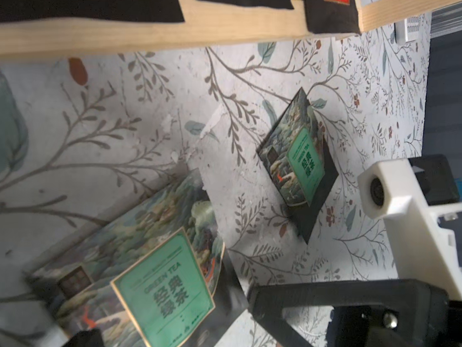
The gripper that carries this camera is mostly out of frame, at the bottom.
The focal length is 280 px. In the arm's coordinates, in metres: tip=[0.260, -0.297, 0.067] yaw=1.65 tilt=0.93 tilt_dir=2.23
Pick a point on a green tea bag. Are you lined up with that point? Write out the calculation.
Green tea bag: at (134, 280)
Going straight down, the gripper lands at: (154, 304)
Error right in the picture: about -0.009 m
Error up in the picture: about 0.012 m
Picture right, in the arm's axes = (cos(yaw), sin(yaw)) = (cos(1.65), sin(1.65)) = (-0.079, 0.997)
Picture up, in the arm's axes = (-sin(yaw), cos(yaw)) = (-0.997, -0.079)
Move = error right * picture right + error up * picture up = -0.009 * (-0.079, 0.997) + 0.012 * (-0.997, -0.079) = (-0.011, -0.010) m
Target = tip + move = (0.260, -0.297) + (-0.011, -0.010) = (0.249, -0.307) m
Distance to move = sqrt((-0.011)^2 + (-0.010)^2) = 0.015 m
Lined up (within 0.02 m)? 0.015 < 0.02, so yes
